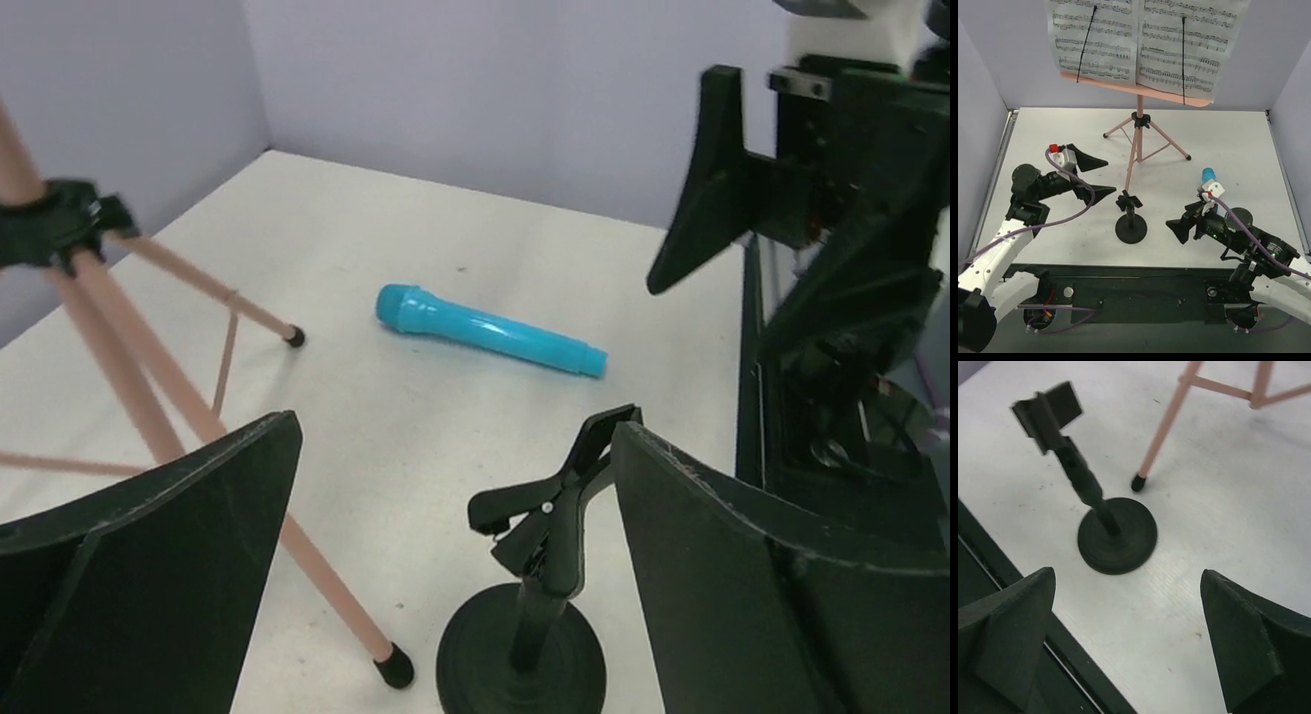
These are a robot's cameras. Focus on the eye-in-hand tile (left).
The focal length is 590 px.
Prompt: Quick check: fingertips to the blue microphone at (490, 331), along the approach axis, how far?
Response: ~304 millimetres

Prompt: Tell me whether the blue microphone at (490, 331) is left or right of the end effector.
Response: Right

